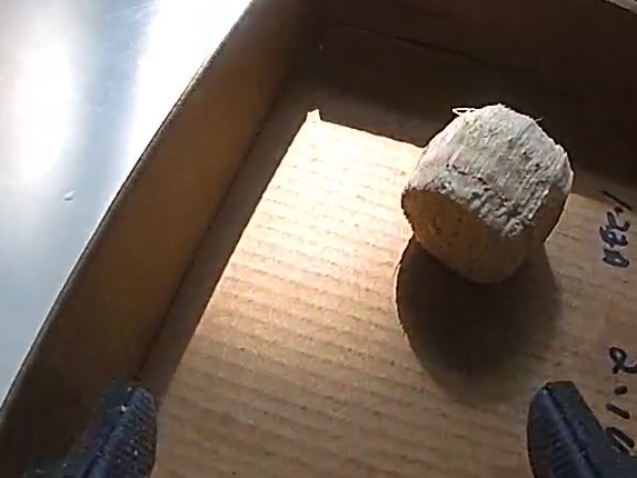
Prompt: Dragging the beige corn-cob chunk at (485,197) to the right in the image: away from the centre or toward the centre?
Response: away from the centre

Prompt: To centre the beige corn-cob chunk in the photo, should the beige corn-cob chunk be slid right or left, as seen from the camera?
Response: left

